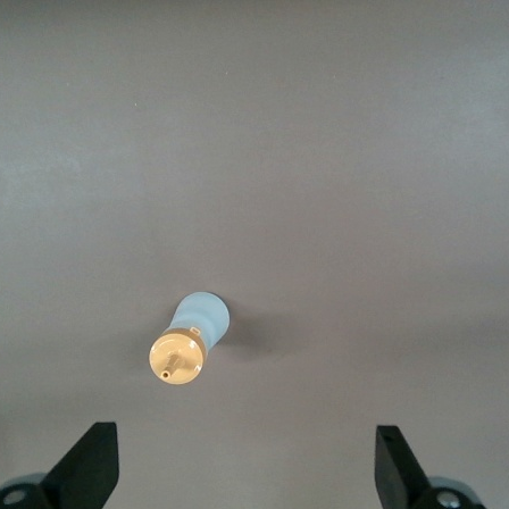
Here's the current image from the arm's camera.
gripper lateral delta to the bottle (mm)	left: 72
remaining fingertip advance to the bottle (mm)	324
